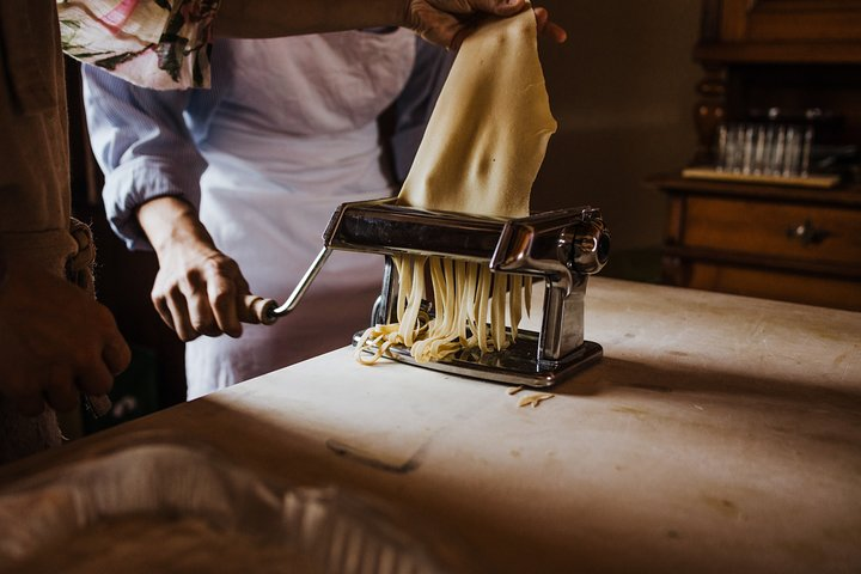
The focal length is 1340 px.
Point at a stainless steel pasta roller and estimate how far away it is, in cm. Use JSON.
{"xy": [496, 249], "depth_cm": 101.2}
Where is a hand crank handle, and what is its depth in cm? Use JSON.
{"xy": [272, 307], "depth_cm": 108.9}
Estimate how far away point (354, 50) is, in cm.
148.9
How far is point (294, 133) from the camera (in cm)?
149.1
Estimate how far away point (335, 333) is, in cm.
153.1
